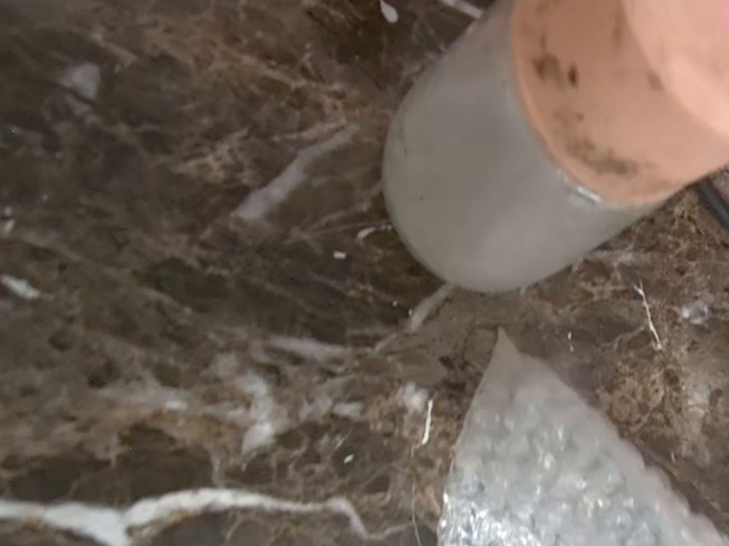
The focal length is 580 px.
The surface at <532, 52> sits 103 millimeters from the camera.
In this image, the depth of the surface at <203, 96> is roughly 182 millimeters.
Comparing how far the surface at <470, 195> and the surface at <69, 276> are from the camera, the nearer is the surface at <470, 195>.
From where the picture was taken, the surface at <523, 134> is about 111 millimeters away.
The camera is separated from the surface at <698, 9> by 80 millimeters.
